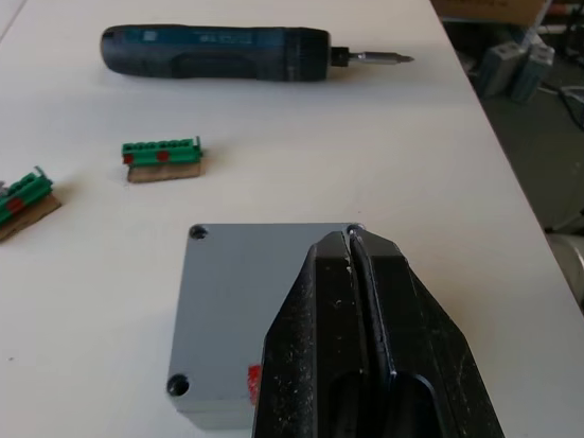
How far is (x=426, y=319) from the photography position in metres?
0.064

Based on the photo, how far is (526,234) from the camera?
0.245m

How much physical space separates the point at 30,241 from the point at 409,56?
303 mm

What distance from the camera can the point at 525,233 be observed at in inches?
9.65

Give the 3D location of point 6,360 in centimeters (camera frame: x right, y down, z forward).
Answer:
(-13.3, 6.6, 19.8)

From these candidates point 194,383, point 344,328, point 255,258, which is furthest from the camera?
point 255,258

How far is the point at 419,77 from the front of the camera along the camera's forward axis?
0.328m

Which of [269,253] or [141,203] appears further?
[141,203]

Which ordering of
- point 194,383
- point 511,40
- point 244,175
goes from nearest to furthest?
point 194,383, point 244,175, point 511,40

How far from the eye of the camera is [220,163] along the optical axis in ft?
0.892

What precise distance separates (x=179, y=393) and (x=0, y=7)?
376mm

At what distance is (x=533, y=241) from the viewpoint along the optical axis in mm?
242

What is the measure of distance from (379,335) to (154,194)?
0.726 ft

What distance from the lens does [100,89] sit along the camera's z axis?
0.313m

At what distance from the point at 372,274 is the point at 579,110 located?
5.120 ft

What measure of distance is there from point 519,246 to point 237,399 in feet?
0.612

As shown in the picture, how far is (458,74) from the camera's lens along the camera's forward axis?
335 mm

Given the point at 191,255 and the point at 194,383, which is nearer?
the point at 194,383

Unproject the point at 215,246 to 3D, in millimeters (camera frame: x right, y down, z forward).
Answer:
(-32, 11, 175)

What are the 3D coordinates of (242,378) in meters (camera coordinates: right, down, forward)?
(-0.017, 0.055, 0.146)

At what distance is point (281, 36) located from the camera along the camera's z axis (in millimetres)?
293

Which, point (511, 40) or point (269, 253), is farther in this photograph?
point (511, 40)
